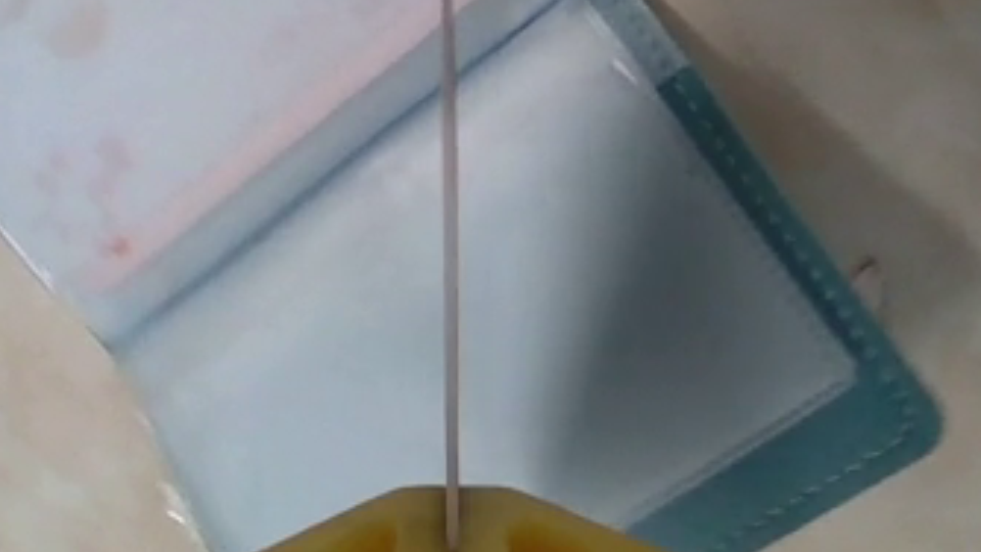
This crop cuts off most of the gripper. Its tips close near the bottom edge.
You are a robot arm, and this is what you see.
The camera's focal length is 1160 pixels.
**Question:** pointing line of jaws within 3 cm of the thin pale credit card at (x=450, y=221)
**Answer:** yes

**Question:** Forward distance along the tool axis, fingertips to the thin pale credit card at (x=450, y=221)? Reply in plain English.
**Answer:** To be level with the thin pale credit card at (x=450, y=221), the gripper must still advance 7.1 cm.

